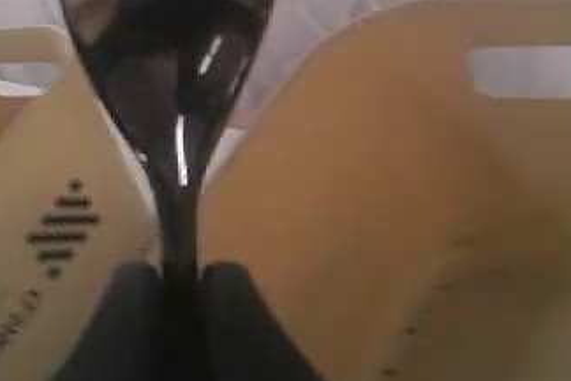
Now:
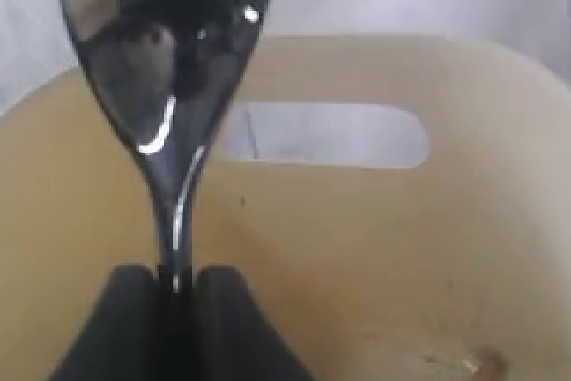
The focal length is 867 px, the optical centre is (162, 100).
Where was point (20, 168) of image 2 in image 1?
[294, 91]
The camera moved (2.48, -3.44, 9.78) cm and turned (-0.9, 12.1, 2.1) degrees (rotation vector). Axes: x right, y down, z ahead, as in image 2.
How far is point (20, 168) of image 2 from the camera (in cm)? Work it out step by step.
Same point in image 1: (294, 91)
Lens distortion: small
With the camera's turn undone = (294, 91) rotated by (0.9, -12.1, -2.1) degrees = (109, 76)
Disparity in y = 76 - 168 = -92 px
Pixels from centre = 76 - 100 = -24 px
Depth = (focal length * move down - pixels from centre * move ahead) / disparity = (867 * (-3.44) - (-24) * 9.78) / (-92) = (-2982.48 - (-234.72)) / (-92) = -2747.76 / (-92) = 29.9 cm
